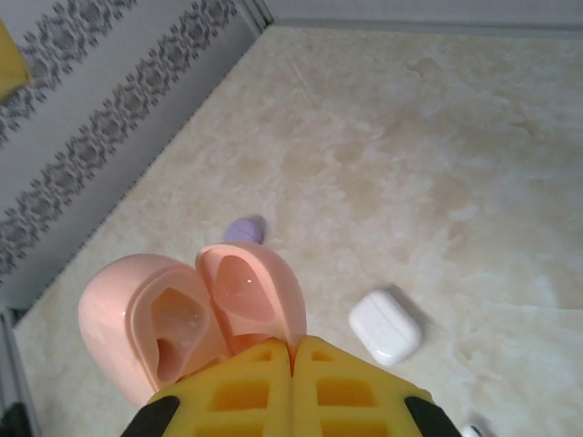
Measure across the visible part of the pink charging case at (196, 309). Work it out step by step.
Actual size ≈ 4.7 cm
Opposite edges: (88, 347), (294, 276)
Size in the image = sqrt((294 - 88)^2 + (347 - 276)^2) = 218 px
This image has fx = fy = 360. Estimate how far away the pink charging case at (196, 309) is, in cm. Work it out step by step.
Distance from the camera = focal length * actual size / size in the image = 360 * 4.7 / 218 = 7.8 cm
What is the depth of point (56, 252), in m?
0.655
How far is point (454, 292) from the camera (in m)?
0.298
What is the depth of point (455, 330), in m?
0.284
